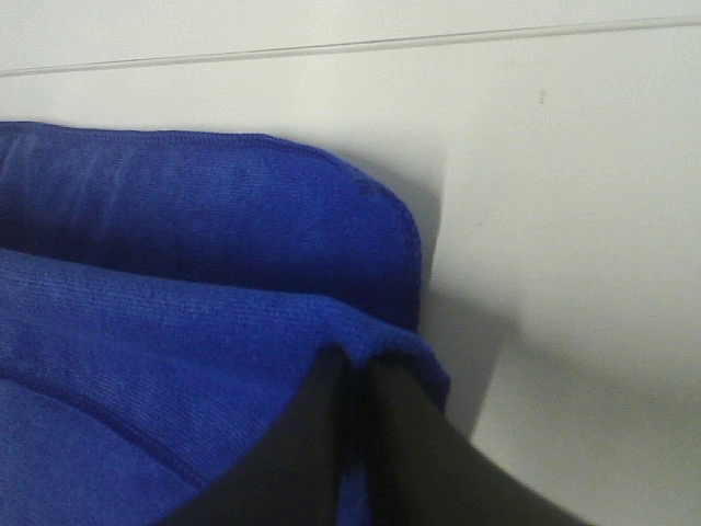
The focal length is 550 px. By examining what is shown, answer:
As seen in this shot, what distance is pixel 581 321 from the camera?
0.149 meters

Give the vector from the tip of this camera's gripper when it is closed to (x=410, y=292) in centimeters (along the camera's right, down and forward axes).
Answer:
(1.8, -1.6, 5.0)

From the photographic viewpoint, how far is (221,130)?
0.230 m

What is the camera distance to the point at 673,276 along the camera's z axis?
14.1 cm

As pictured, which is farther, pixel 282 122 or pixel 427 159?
pixel 282 122

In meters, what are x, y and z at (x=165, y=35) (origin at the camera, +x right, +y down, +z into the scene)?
(-0.086, -0.097, 0.257)

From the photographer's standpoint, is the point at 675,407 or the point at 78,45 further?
the point at 78,45

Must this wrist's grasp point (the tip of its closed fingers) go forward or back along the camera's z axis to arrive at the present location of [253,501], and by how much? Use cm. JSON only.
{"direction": "back", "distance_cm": 5.5}

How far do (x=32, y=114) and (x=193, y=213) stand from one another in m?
0.151

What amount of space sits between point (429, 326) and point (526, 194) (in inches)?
1.94

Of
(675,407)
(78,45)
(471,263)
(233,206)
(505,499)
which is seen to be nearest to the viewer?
(505,499)

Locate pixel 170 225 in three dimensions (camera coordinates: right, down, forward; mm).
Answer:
(-72, -8, 219)

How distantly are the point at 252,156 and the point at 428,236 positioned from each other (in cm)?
7.5

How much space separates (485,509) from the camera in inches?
2.46

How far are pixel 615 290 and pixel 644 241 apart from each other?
0.015m

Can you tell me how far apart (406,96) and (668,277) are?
0.097 m

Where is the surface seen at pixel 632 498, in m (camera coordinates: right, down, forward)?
(0.070, 0.063, 0.137)

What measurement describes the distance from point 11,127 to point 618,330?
301 millimetres

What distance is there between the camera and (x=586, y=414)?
145 millimetres

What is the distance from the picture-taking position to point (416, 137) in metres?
0.183

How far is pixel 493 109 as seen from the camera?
0.564 ft

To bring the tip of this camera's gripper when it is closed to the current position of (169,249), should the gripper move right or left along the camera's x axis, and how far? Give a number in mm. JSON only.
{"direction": "left", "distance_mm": 72}

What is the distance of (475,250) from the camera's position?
0.549ft

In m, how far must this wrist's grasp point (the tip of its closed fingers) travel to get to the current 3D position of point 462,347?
0.056

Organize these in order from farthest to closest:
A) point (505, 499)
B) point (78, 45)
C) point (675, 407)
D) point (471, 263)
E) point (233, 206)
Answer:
point (78, 45) → point (233, 206) → point (471, 263) → point (675, 407) → point (505, 499)

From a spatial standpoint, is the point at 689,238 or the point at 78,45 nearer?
the point at 689,238

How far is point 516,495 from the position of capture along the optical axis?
66 millimetres
